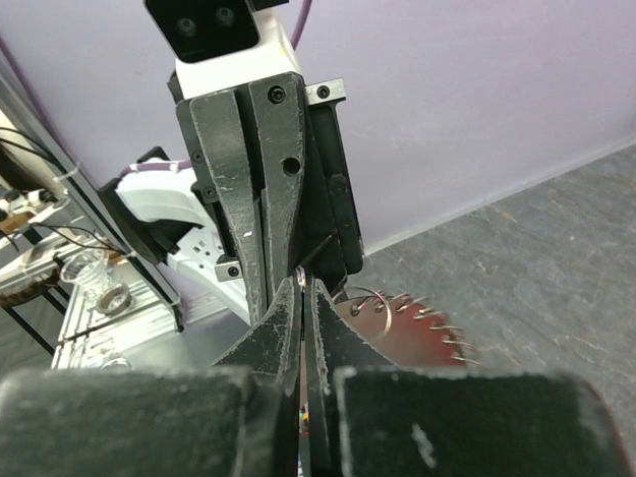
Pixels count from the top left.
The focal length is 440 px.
- The point at (x=473, y=164) or the point at (x=234, y=201), which one's closer?
1: the point at (x=234, y=201) 2: the point at (x=473, y=164)
- 1
- The point at (x=416, y=152) or the point at (x=205, y=103), which one's closer?
1: the point at (x=416, y=152) 2: the point at (x=205, y=103)
- 2
- The point at (x=225, y=333) or the point at (x=477, y=31), which one's closer?
1: the point at (x=225, y=333) 2: the point at (x=477, y=31)
- 2
- At what distance from the camera does the point at (x=421, y=137) appear?
1: 7.5 cm 2: 79.2 cm 3: 16.4 cm 4: 36.0 cm
- 2
- How much distance lies between the point at (x=234, y=201) and the point at (x=205, y=103), point to point?
1: 2.3 cm 2: 4.7 cm
- 2
- Can you estimate how far the point at (x=473, y=164) is from the point at (x=416, y=152)?
1: 12.9 cm 2: 8.5 cm 3: 5.6 cm 4: 19.6 cm
- 1
